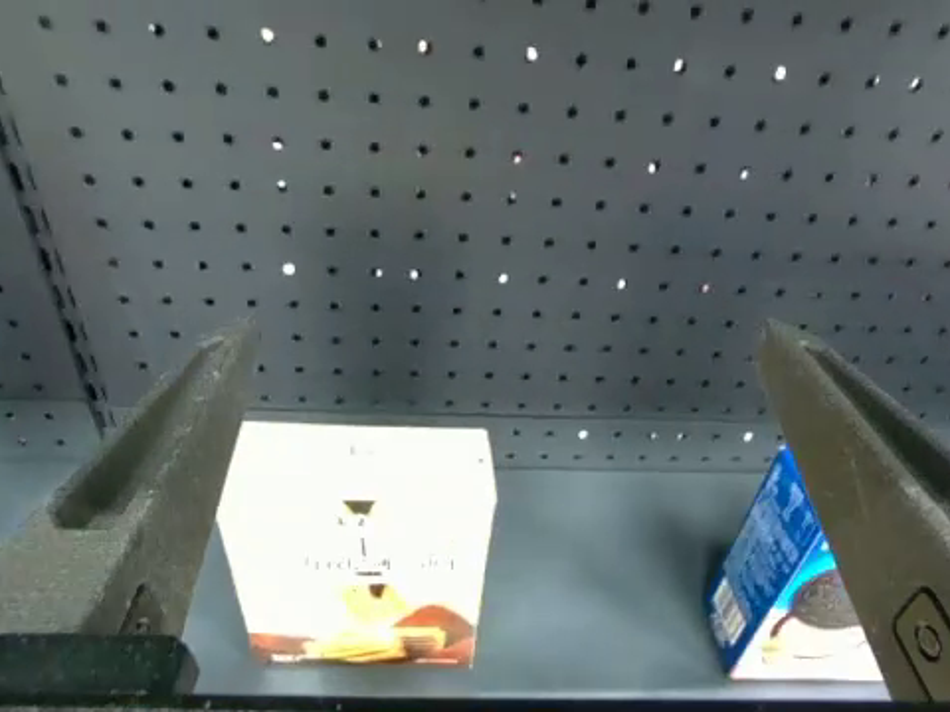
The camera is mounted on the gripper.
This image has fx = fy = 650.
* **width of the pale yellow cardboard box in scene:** 0.118 m
